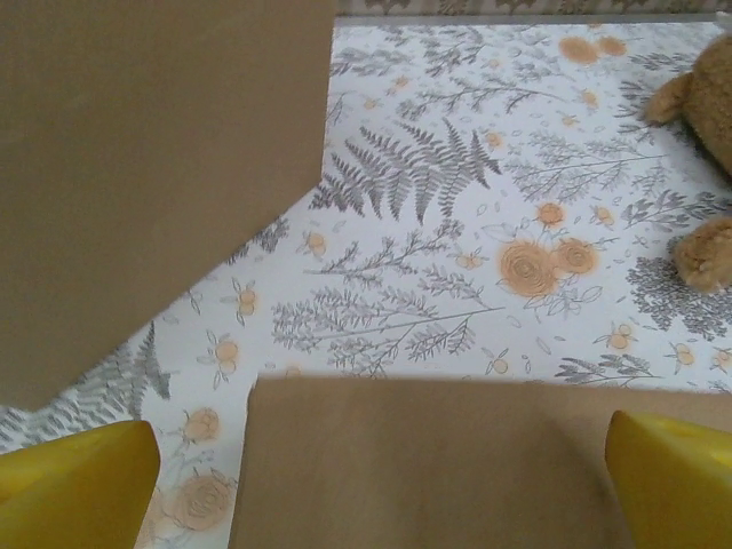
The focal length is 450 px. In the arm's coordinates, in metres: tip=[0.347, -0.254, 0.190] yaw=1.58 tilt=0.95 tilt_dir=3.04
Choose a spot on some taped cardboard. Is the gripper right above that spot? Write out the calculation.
Taped cardboard: pixel (164, 122)
Where the gripper would land: (375, 441)
Offset right in the image ≈ -0.078 m
Offset up in the image ≈ 0.123 m
Image right, in the arm's axes = (cos(yaw), sin(yaw)) = (cos(1.58), sin(1.58)) = (-0.009, 1.000)
Image up, in the arm's axes = (-sin(yaw), cos(yaw)) = (-1.000, -0.009)
Move = offset right · image right + offset up · image up = -0.078 · (-0.009, 1.000) + 0.123 · (-1.000, -0.009) = (-0.122, -0.079) m
Target = tip + move = (0.347, -0.254) + (-0.122, -0.079) = (0.225, -0.333) m
Length of the move = √((-0.122)² + (-0.079)²) = 0.145 m
Lined up (within 0.02 m)? 0.145 ≥ 0.02, so no
